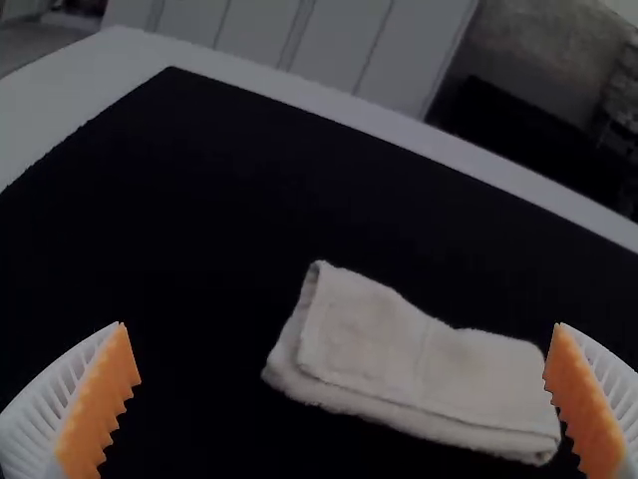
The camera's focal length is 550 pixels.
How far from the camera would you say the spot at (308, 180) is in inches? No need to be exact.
25 in
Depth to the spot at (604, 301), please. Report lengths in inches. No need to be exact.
27 in
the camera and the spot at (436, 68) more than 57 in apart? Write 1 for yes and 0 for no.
1
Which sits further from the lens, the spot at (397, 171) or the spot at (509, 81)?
the spot at (509, 81)
